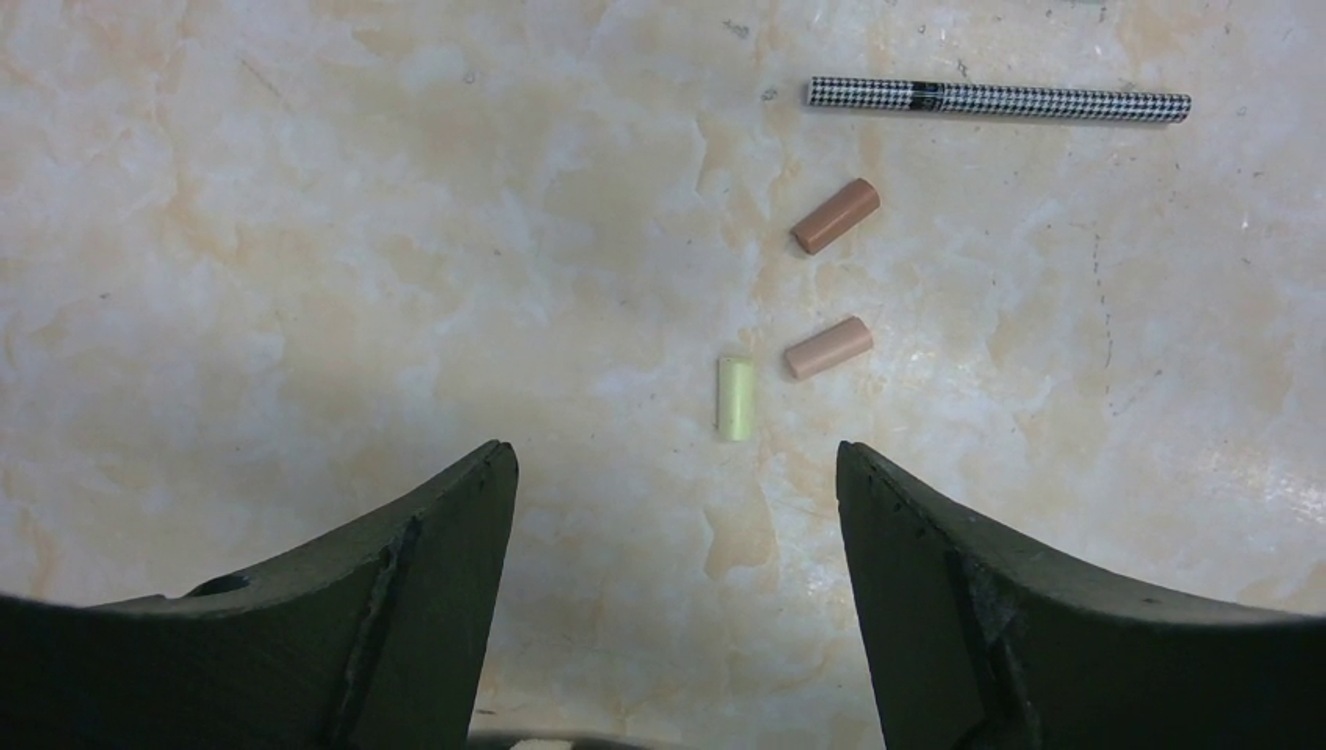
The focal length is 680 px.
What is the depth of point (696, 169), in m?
0.25
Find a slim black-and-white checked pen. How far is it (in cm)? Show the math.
Pixel: (835, 92)
Edges: (807, 90), (1188, 110)
Size in the image = sqrt((1188 - 807)^2 + (110 - 90)^2) = 382 px
True size ≈ 12.9 cm
Depth = focal length * true size / size in the image = 680 * 12.9 / 382 = 23.0 cm
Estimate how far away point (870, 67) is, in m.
0.24
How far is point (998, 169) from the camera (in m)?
0.24
